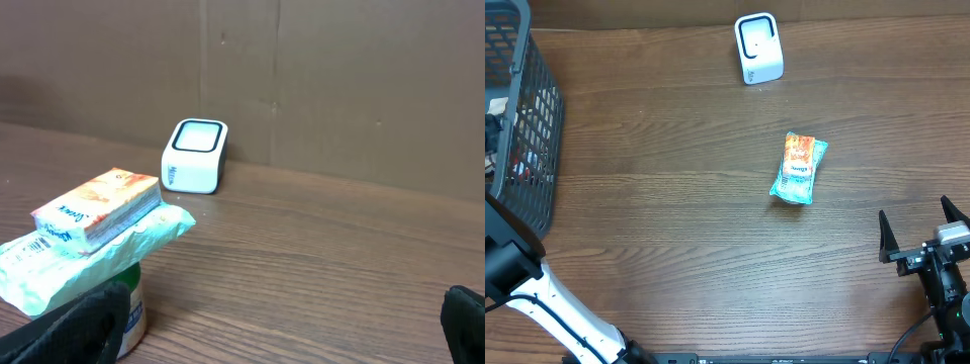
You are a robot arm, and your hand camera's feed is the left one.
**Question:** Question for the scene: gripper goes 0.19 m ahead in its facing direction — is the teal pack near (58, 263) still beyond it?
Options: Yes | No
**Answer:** No

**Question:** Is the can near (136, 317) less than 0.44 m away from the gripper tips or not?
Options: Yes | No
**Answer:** Yes

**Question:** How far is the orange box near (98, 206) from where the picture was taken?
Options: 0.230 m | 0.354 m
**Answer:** 0.230 m

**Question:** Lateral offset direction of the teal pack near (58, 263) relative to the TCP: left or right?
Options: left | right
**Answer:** left

